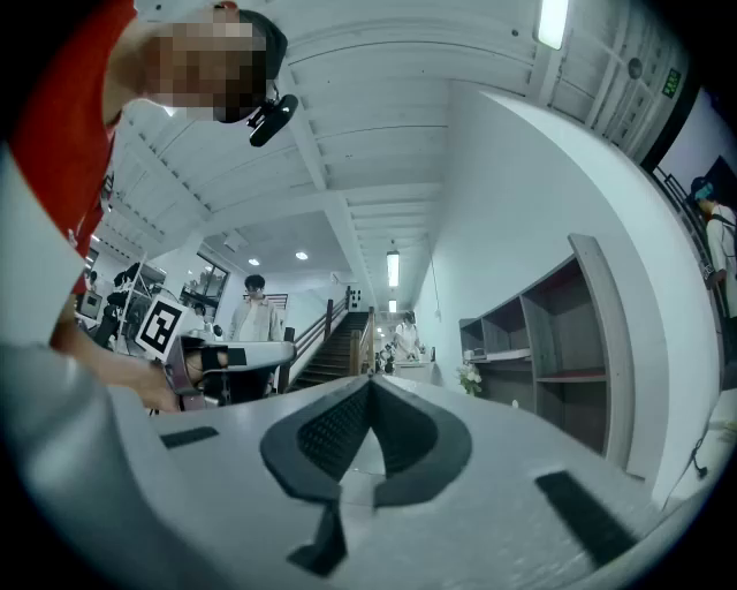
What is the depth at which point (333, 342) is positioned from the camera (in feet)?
15.045

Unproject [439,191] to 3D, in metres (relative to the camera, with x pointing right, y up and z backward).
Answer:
(0.802, 1.166, -1.779)

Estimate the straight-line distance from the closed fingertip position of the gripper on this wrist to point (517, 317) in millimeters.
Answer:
858

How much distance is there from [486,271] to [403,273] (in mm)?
2720

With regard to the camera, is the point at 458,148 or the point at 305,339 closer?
the point at 458,148

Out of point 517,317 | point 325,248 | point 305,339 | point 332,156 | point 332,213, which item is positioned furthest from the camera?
point 305,339

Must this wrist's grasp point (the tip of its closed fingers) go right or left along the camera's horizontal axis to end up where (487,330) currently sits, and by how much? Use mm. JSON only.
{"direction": "right", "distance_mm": 568}

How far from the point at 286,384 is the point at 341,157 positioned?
347.7cm

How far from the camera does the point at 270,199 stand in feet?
6.085

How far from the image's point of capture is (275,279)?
171.77 inches

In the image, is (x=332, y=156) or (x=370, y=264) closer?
(x=332, y=156)

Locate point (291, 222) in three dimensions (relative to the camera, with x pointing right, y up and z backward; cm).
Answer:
(-134.6, 119.5, -273.5)

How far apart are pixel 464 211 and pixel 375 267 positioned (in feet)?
8.040

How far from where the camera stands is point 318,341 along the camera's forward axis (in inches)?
176.65

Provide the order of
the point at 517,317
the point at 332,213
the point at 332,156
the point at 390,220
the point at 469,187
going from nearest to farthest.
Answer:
the point at 517,317, the point at 469,187, the point at 332,156, the point at 332,213, the point at 390,220

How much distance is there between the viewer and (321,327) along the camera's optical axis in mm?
4697

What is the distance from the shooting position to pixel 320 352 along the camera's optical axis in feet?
13.773

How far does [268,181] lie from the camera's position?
5.637 ft

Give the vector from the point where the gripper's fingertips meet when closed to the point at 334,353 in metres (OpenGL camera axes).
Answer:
(-0.861, -1.431, -3.958)

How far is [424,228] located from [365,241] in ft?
3.173

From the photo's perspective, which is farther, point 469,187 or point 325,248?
point 325,248

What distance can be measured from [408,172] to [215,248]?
4268 mm

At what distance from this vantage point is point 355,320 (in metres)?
5.653

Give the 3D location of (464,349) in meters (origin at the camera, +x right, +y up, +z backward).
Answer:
(0.594, -0.361, -0.988)

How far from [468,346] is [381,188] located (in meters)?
1.671

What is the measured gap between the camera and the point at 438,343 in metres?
2.093

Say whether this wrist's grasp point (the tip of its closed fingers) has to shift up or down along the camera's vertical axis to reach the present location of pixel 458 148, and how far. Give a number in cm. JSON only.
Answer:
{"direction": "up", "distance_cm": 121.3}
